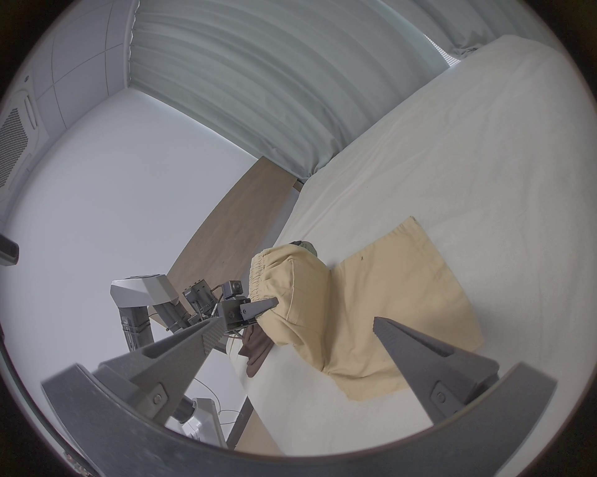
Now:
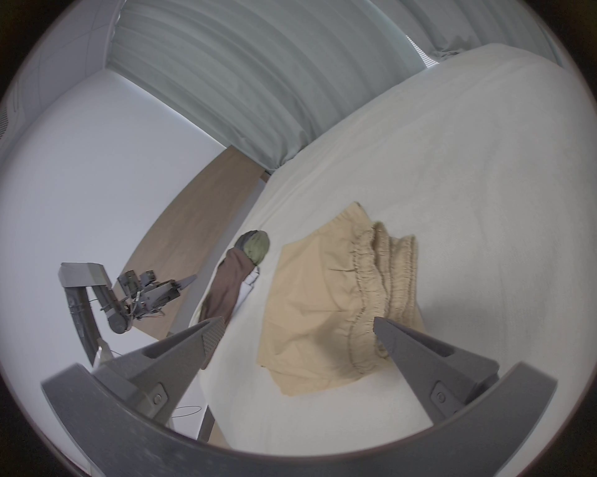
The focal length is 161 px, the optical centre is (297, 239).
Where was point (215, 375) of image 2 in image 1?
[267, 382]
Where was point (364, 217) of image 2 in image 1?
[421, 232]
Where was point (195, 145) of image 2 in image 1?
[228, 158]
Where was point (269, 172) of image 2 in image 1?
[301, 181]
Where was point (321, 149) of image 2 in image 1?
[357, 157]
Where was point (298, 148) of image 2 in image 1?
[330, 156]
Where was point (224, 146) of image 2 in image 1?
[256, 158]
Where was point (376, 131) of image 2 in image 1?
[415, 140]
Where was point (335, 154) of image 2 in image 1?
[375, 163]
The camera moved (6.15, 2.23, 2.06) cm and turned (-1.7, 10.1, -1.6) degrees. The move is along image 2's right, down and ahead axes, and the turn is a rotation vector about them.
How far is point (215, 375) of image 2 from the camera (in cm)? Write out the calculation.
Match in image 1: (267, 382)
Lens distortion: too large to triangulate
Depth by eye: about 32.2 cm
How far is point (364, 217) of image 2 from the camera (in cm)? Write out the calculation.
Match in image 1: (421, 232)
Lens distortion: too large to triangulate
Depth by eye: about 25.3 cm
